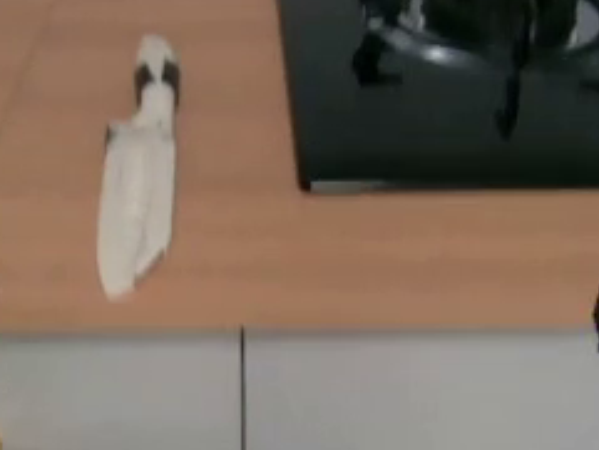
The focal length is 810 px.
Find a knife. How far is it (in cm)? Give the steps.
Pixel: (135, 200)
Edges: (103, 166), (175, 170)
Size in the image = √((175 - 103)² + (170 - 166)²) = 72 px
Physical size ≈ 4.2 cm
Depth = focal length × physical size / size in the image = 810 × 4.2 / 72 = 47.2 cm
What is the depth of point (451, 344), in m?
0.424
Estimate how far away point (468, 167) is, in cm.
47.6
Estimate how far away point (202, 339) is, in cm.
42.6
